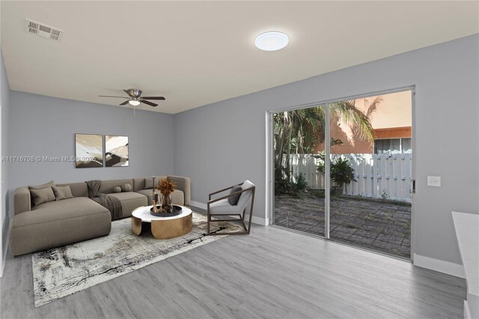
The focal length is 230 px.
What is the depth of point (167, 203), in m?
4.000
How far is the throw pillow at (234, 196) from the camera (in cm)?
414.8
